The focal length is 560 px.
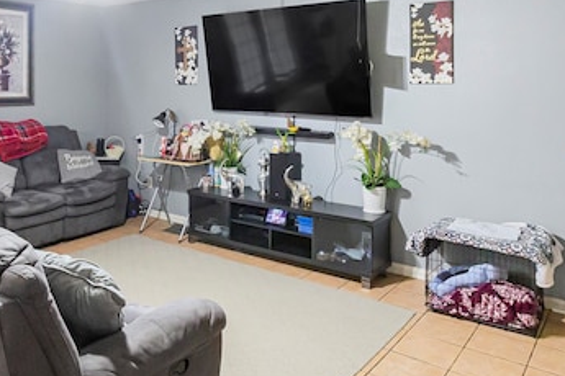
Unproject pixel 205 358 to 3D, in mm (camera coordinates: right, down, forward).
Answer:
(-302, 658, 2144)

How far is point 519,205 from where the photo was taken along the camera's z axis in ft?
13.2

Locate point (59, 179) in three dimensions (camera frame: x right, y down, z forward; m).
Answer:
(-2.24, -0.09, 5.32)

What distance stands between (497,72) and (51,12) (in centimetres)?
430

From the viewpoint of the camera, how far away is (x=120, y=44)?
6.02 m

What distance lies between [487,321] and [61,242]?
3530 millimetres

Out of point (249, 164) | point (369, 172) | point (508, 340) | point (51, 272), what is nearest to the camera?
point (51, 272)

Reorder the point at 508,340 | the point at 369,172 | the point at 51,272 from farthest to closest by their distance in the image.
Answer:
the point at 369,172 → the point at 508,340 → the point at 51,272

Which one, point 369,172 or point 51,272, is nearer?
point 51,272

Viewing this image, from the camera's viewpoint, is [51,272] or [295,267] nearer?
[51,272]

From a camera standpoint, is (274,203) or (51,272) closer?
(51,272)

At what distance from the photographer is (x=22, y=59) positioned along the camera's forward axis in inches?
209

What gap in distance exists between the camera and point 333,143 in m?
4.75

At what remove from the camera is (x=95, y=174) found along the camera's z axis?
550cm

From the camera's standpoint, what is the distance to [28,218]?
4561mm

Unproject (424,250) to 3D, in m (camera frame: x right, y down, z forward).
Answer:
(0.92, 0.42, 3.93)

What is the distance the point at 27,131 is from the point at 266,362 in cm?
352

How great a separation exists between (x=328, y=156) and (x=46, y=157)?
109 inches

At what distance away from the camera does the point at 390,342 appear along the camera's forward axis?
11.1 feet

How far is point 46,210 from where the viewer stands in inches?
185

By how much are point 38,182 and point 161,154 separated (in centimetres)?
124

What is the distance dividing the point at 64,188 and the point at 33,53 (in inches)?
60.3

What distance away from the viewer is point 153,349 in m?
1.86
